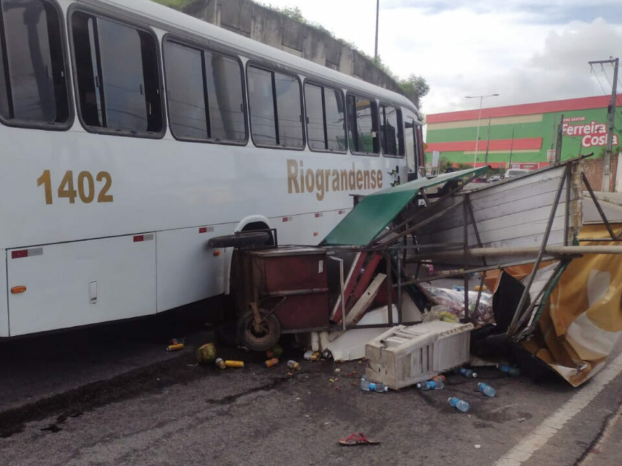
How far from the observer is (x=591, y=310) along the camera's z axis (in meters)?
5.07

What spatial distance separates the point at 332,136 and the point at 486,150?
182 feet

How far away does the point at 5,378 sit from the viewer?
5078 millimetres

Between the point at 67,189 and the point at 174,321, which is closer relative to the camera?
the point at 67,189

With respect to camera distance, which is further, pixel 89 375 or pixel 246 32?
pixel 246 32

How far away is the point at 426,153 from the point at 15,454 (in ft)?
37.1

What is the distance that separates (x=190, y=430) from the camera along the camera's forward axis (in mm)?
4004

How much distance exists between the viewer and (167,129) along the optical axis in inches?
220

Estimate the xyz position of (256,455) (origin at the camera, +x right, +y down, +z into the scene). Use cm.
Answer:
(-36, 148, 362)

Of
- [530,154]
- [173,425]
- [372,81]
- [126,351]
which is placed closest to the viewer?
[173,425]

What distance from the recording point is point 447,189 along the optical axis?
609cm

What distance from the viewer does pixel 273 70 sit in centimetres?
718

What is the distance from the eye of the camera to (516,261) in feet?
17.5

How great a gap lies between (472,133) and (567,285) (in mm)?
70340

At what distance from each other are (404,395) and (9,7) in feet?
14.4

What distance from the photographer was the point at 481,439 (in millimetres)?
3863

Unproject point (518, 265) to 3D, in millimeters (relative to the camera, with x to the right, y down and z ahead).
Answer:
(1984, 307, 5234)

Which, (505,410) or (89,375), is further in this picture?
(89,375)

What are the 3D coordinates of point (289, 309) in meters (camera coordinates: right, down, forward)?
(-0.21, 0.77, 5.50)

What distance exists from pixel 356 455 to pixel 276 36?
17959mm

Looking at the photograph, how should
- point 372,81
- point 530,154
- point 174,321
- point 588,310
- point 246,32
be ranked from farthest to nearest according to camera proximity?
1. point 530,154
2. point 372,81
3. point 246,32
4. point 174,321
5. point 588,310

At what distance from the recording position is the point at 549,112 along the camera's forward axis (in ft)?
204

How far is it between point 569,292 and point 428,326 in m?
1.38
